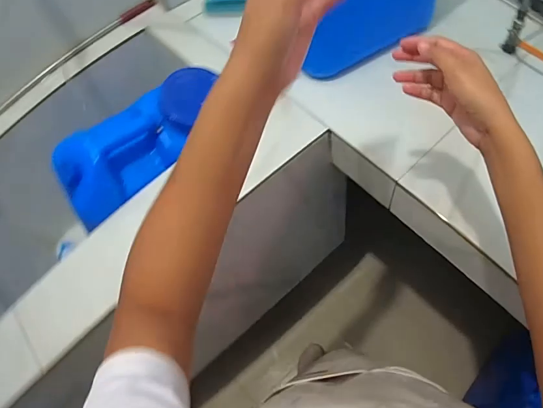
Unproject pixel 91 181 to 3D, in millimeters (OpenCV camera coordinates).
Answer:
(-280, -34, 578)

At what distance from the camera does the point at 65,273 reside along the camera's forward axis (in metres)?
0.591

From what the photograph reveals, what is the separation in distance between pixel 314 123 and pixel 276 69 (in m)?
0.378

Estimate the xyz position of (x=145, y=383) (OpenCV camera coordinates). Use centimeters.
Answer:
(-8.5, 11.5, 23.4)

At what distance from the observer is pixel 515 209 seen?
1.016 ft

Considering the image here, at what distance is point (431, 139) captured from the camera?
597 mm

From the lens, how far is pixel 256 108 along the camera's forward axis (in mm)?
285

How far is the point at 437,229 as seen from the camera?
56.2 cm

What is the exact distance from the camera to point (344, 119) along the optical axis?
0.641m

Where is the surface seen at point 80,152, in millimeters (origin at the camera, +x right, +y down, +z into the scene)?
(-301, -77, 574)

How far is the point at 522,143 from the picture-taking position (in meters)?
0.297

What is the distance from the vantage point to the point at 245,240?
0.713 metres

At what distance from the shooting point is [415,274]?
4.425 feet
